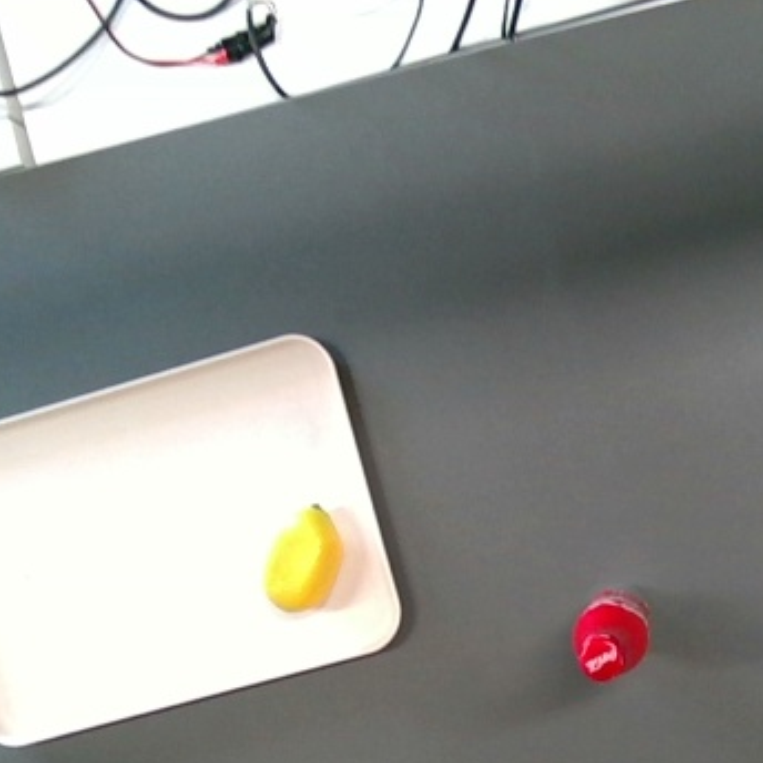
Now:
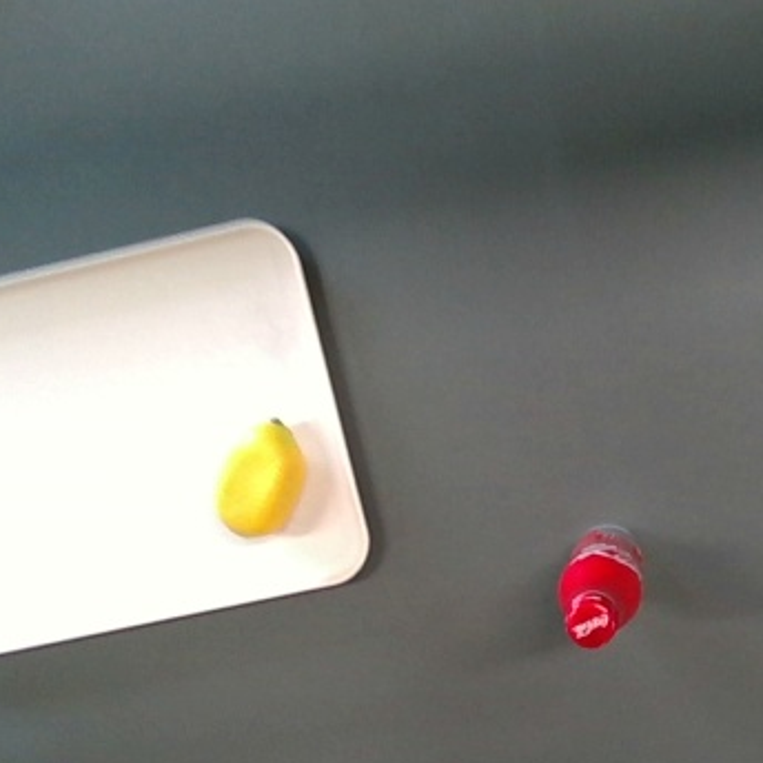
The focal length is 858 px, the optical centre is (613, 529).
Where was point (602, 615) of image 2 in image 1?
[611, 650]
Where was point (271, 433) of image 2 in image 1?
[312, 517]
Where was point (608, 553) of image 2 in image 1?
[617, 602]
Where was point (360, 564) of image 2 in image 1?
[393, 632]
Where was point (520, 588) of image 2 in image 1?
[539, 647]
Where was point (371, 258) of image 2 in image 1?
[396, 361]
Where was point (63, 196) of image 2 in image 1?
[132, 325]
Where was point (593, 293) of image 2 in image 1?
[591, 379]
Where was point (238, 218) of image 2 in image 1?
[281, 334]
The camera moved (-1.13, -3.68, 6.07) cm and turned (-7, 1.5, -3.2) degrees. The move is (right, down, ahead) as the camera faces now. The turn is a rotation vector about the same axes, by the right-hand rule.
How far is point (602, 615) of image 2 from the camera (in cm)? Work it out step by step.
In image 1: (611, 650)
Lens distortion: small
With the camera's turn undone = (611, 650) rotated by (7, -1.5, 3.2) degrees = (585, 544)
Disparity in y = 544 − 615 = -71 px
Pixels from centre = 544 − 529 = 15 px
Depth = (focal length × move down − pixels from centre × move ahead) ÷ disparity = (858 × (-3.68) − 15 × 6.07) ÷ (-71) = (-3157.44 − 91.05) ÷ (-71) = -3248.49 ÷ (-71) = 45.8 cm
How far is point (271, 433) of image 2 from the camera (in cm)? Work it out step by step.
In image 1: (312, 517)
Lens distortion: small
With the camera's turn undone = (312, 517) rotated by (7, -1.5, 3.2) degrees = (287, 393)
Disparity in y = 393 − 433 = -40 px
Pixels from centre = 393 − 529 = -136 px
Depth = (focal length × move down − pixels from centre × move ahead) ÷ disparity = (858 × (-3.68) − (-136) × 6.07) ÷ (-40) = (-3157.44 − (-825.52)) ÷ (-40) = -2331.92 ÷ (-40) = 58.3 cm
